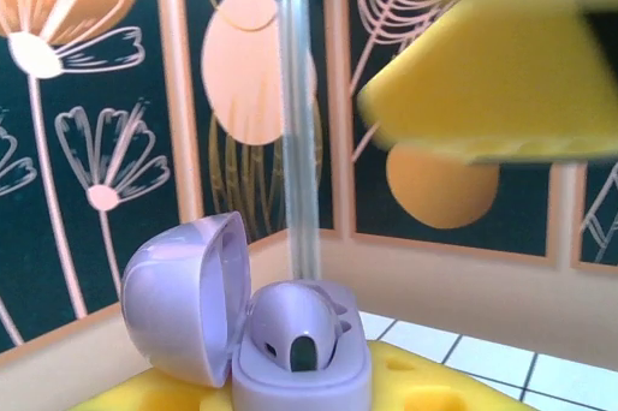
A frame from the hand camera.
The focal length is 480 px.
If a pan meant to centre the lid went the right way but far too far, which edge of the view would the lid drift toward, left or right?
right
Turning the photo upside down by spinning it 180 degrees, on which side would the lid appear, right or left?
right
